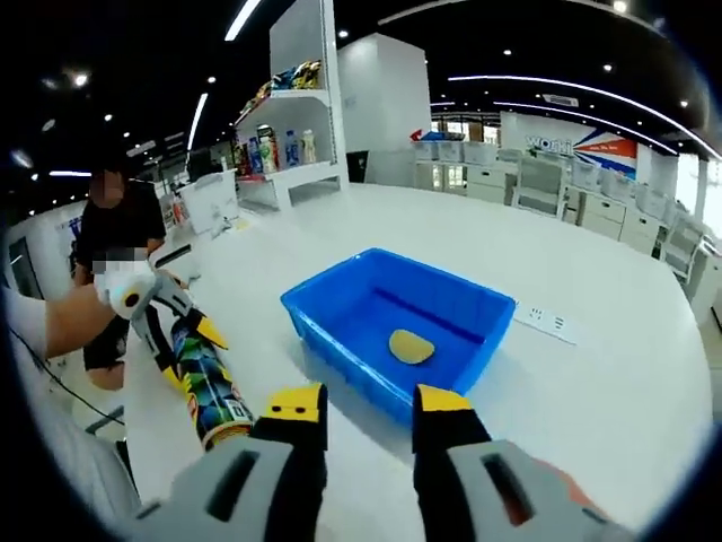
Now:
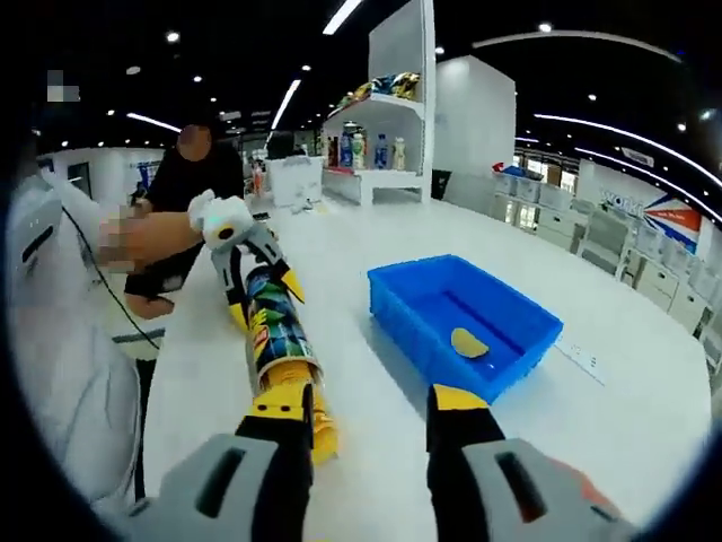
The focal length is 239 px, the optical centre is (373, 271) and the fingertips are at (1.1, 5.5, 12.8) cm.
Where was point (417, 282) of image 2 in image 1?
[340, 291]
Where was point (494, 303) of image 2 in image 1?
[431, 293]
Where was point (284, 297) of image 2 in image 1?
[206, 350]
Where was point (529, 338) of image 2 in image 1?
[481, 324]
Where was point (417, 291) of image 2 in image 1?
[342, 301]
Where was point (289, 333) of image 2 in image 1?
[216, 395]
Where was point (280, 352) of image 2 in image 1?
[211, 422]
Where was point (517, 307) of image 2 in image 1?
[458, 293]
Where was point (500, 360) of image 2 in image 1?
[453, 357]
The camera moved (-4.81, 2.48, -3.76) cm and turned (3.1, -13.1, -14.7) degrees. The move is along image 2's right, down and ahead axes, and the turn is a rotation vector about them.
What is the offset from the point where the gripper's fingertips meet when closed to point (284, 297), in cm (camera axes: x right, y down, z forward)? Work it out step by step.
In image 1: (206, 350)
Lens distortion: too large to triangulate
Depth ≈ 29.0 cm
Right of the camera ≈ -11.3 cm
Down from the camera ≈ 3.4 cm
Offset = (right, down, depth) - fingertips = (-11.3, 3.4, 29.0) - (1.1, 5.5, 12.8) = (-12.4, -2.1, 16.2) cm
Between the fingers? no
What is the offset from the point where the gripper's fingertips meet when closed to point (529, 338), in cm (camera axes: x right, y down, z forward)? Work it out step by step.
In image 1: (481, 324)
Lens distortion: too large to triangulate
Depth ≈ 26.5 cm
Right of the camera ≈ 21.4 cm
Down from the camera ≈ 9.1 cm
Offset = (right, down, depth) - fingertips = (21.4, 9.1, 26.5) - (1.1, 5.5, 12.8) = (20.3, 3.6, 13.7) cm
Between the fingers? no
